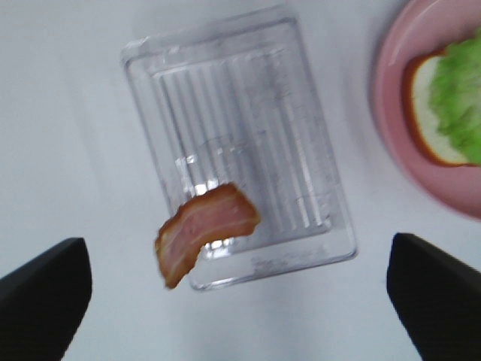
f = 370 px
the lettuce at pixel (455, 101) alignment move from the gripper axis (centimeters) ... right 17.1; up 1.5
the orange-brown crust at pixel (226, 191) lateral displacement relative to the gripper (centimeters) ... left 0.8
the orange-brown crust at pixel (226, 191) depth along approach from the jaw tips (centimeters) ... 19.0
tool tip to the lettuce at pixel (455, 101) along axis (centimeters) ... 18.7
